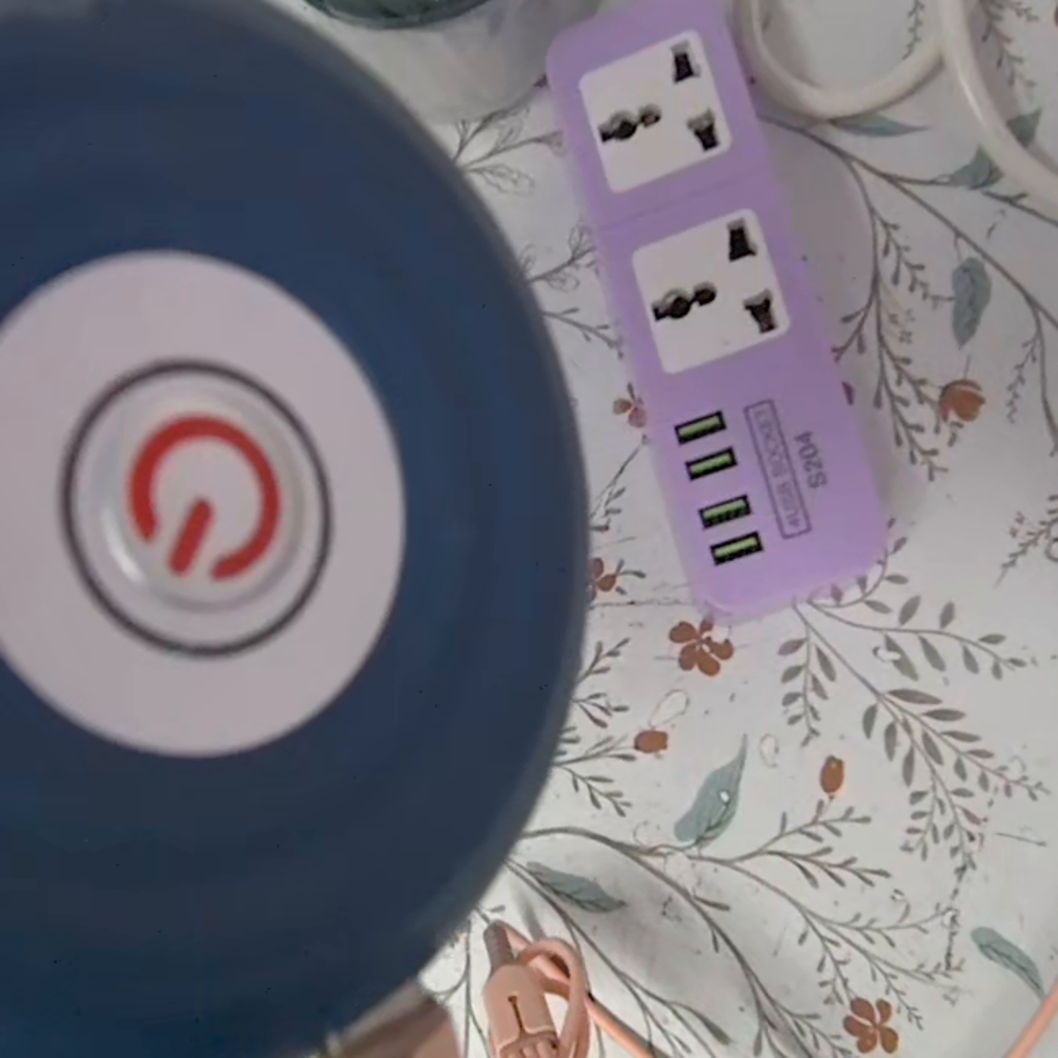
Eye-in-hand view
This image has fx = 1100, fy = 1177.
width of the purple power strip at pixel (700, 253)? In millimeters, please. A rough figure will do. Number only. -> 50
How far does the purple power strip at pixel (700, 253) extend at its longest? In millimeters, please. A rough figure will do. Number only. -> 158
